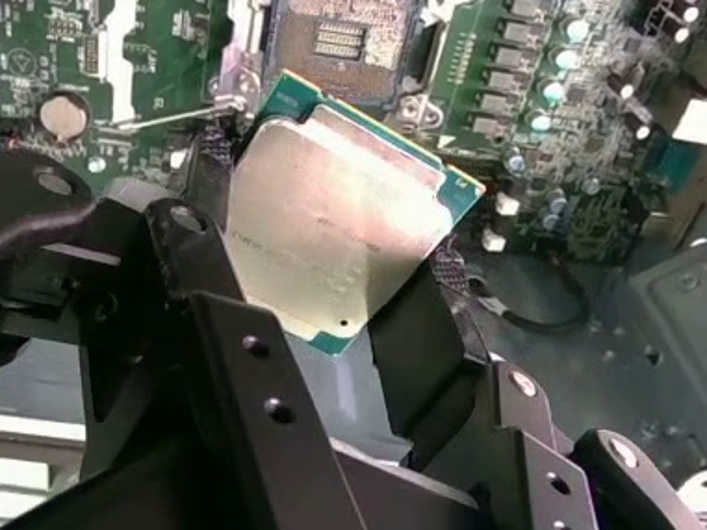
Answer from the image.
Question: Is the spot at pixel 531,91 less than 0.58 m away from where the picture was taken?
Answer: Yes

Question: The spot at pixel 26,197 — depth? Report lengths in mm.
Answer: Its depth is about 95 mm.

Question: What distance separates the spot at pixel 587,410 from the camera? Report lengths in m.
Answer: 0.296 m.

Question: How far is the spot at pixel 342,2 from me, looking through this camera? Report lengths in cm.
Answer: Roughly 29.4 cm from the viewpoint.

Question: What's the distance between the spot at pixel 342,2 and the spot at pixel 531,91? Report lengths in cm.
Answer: Estimated: 9.1 cm.

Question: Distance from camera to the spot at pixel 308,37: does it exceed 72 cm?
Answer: No

